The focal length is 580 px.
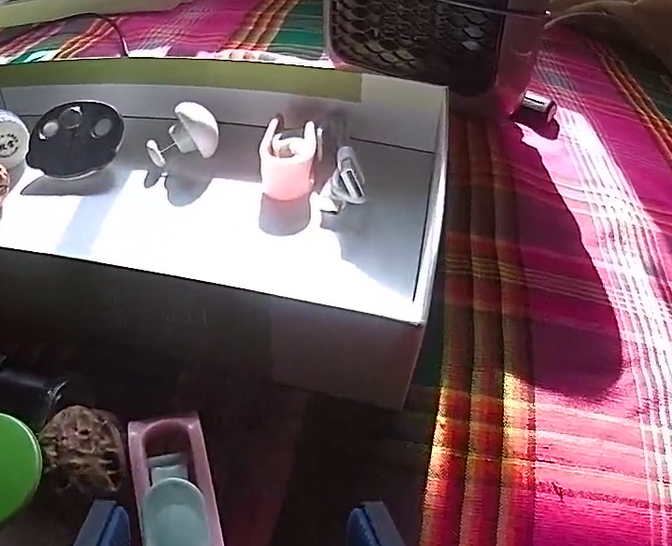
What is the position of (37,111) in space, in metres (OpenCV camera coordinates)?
(-0.161, -0.097, 0.283)

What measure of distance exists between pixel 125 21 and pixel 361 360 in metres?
0.39

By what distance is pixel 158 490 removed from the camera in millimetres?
113

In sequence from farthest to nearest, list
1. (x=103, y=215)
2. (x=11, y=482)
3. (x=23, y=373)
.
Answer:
(x=103, y=215) > (x=23, y=373) > (x=11, y=482)

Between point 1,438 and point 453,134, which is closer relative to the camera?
point 1,438

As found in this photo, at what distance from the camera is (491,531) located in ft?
0.44

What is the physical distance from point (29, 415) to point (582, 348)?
0.17 metres

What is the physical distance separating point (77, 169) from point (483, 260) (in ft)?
0.56

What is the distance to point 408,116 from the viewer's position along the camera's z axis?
254mm

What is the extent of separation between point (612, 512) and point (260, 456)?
0.10m

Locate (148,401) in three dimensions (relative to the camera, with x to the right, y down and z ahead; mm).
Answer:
(-53, 36, 155)

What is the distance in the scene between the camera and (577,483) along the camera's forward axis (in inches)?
5.74

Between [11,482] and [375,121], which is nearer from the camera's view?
[11,482]

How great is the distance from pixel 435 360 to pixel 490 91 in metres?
0.16

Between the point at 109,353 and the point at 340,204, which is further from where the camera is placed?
the point at 340,204

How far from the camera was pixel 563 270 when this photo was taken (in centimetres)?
21.4

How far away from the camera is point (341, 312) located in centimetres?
13.7

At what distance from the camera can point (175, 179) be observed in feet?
0.78

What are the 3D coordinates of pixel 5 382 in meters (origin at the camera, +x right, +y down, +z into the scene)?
(-0.086, 0.027, 0.130)

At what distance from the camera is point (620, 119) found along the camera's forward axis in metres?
0.34

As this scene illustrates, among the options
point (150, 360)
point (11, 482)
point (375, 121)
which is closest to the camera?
point (11, 482)

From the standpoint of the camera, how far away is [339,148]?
0.23 metres
